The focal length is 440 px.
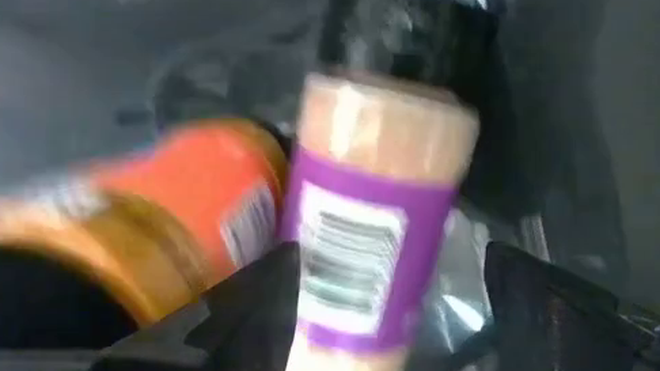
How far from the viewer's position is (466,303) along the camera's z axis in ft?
0.490

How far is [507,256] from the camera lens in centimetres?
9.2

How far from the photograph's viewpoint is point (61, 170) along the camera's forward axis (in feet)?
0.527

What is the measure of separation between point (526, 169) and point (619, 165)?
28 millimetres

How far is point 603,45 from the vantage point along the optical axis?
122mm

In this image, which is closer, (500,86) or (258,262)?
(258,262)

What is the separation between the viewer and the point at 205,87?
0.145 metres

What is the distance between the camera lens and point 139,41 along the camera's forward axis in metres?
0.144

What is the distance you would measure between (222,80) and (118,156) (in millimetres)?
47

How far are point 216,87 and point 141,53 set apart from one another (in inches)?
1.05

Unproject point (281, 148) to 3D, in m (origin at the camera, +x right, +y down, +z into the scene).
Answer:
(-0.015, -0.012, 0.142)

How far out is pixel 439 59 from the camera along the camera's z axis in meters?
0.107

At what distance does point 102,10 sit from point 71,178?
0.195 ft

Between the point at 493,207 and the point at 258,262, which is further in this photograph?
the point at 493,207

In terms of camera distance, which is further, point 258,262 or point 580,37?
point 580,37

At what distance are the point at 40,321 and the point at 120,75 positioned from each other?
94 millimetres

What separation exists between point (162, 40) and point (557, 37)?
122 millimetres

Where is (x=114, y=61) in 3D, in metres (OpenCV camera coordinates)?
(-0.070, -0.041, 0.147)

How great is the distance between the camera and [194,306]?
0.235 ft

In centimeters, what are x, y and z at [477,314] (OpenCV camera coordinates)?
(5.1, 4.5, 15.0)

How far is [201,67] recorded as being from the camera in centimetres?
14.3
